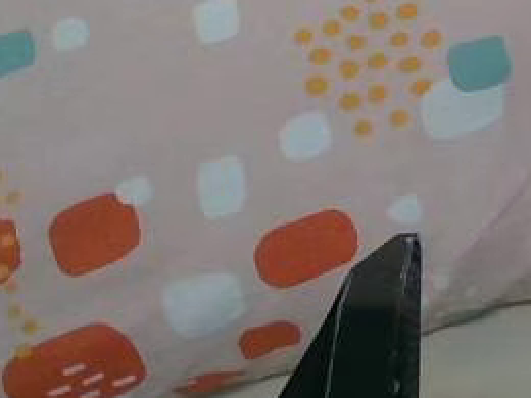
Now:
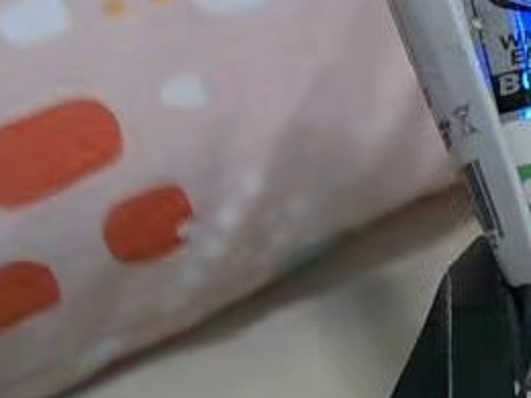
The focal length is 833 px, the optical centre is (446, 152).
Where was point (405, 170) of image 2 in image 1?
out of view
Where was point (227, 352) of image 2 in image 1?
hidden
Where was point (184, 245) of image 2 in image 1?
hidden
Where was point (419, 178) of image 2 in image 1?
out of view
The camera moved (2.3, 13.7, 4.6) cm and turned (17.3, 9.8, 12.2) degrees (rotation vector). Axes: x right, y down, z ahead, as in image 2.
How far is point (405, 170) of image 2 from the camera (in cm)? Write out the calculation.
Same point in image 1: out of view, so can't triangulate
Estimated depth ≈ 27.2 cm
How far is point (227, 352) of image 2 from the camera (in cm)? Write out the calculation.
Same point in image 1: hidden, so can't triangulate
Estimated depth ≈ 25.7 cm
